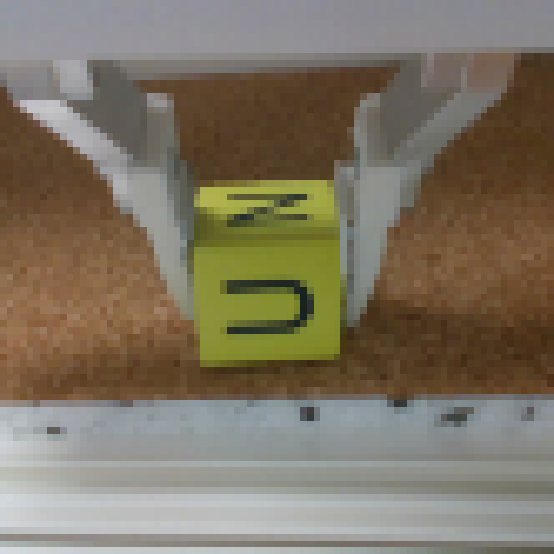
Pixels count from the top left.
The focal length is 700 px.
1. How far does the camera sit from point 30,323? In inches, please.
I'd say 8.1 in.
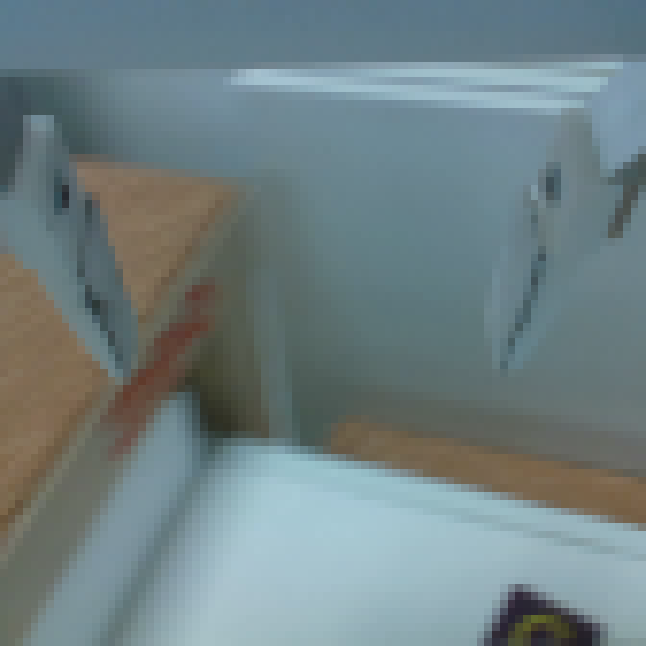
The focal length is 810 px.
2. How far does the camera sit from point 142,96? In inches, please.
I'd say 15.7 in.
